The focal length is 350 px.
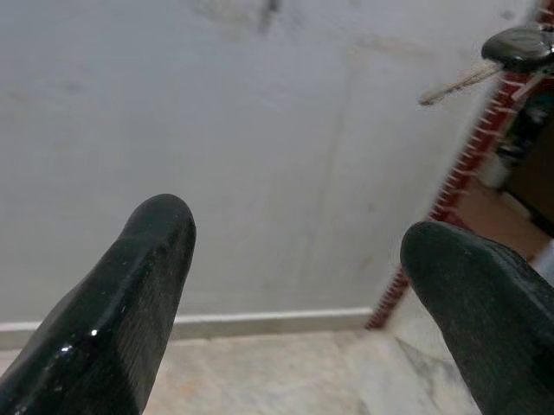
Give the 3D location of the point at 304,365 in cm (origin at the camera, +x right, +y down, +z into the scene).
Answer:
(7.2, 43.8, 96.4)

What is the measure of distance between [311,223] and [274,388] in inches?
17.40

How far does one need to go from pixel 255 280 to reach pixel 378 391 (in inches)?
18.04

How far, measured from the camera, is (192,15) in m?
0.525

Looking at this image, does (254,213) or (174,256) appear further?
(254,213)

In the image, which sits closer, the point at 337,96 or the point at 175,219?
the point at 175,219

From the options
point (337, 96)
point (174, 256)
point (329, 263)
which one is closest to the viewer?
point (174, 256)

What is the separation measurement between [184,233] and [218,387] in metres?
0.910

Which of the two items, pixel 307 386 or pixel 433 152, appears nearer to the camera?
pixel 433 152

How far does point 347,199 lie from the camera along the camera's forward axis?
0.808m

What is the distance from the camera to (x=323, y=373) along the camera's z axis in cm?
95.4

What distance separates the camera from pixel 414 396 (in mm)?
955

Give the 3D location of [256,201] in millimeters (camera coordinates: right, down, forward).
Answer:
(-47, -10, 768)

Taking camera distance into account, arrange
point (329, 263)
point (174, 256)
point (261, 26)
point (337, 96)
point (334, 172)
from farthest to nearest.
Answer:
point (329, 263), point (334, 172), point (337, 96), point (261, 26), point (174, 256)

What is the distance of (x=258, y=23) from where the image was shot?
0.550m

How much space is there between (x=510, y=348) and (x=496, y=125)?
2.668 ft

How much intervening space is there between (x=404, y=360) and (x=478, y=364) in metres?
1.114

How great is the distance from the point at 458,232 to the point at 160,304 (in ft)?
0.236

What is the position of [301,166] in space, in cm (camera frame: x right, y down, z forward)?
(4.9, -8.5, 74.3)

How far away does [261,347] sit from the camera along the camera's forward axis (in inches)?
38.63

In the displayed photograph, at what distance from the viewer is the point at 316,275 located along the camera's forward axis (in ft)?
3.035

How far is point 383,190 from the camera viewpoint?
815mm

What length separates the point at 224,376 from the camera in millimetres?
898
